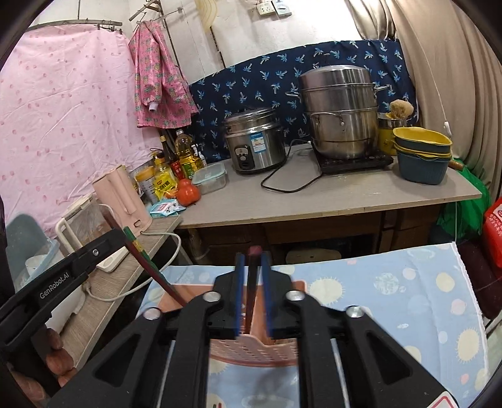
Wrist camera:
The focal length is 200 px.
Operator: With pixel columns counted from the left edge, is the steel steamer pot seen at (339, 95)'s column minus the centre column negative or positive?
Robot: Positive.
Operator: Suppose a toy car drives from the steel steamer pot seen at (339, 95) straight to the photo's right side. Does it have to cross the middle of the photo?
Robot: No.
